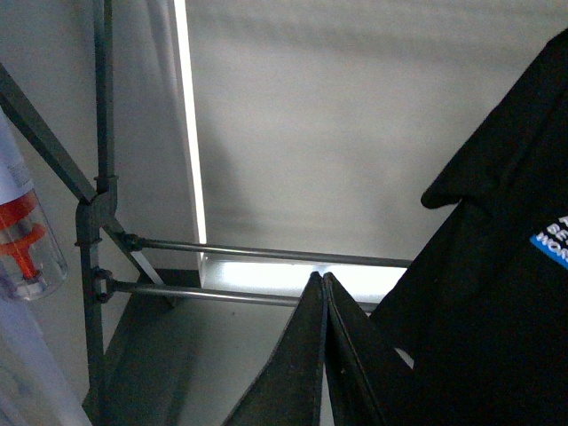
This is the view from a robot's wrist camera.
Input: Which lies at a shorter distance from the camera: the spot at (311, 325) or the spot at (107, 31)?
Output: spot at (311, 325)
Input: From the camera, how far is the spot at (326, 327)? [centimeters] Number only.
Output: 7.8
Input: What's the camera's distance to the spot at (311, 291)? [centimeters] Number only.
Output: 8.7
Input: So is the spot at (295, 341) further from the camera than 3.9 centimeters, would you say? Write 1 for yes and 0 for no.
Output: 1
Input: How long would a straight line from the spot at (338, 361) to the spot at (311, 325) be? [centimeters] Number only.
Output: 1.1
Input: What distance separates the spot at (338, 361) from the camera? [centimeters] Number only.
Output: 7.8
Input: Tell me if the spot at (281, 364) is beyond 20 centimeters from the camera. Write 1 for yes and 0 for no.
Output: 0
